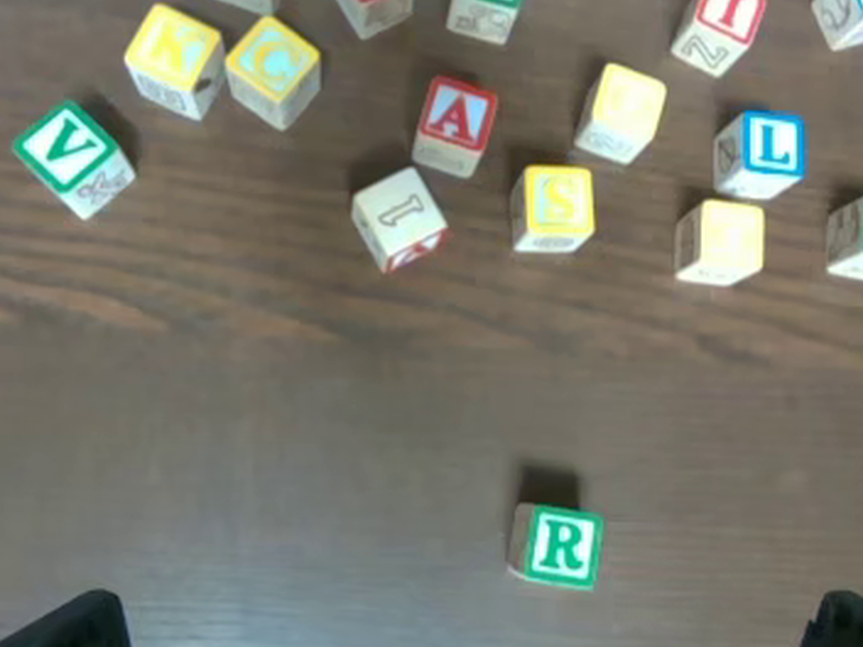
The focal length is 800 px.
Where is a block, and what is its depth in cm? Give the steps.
Position in the image: (72, 155)
Endpoints: (47, 187), (105, 130)
Apparent size = √((105 − 47)² + (187 − 130)²) = 81 px
Real size ≈ 3.2 cm
Depth = focal length × real size / apparent size = 800 × 3.2 / 81 = 31.6 cm
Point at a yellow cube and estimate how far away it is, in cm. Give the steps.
Position in the image: (719, 234)
Endpoints: (676, 239), (764, 246)
Apparent size = √((764 − 676)² + (246 − 239)²) = 88 px
Real size ≈ 3.9 cm
Depth = focal length × real size / apparent size = 800 × 3.9 / 88 = 35.5 cm
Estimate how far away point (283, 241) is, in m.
0.355
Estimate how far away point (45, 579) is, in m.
0.319
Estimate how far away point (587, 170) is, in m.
0.350
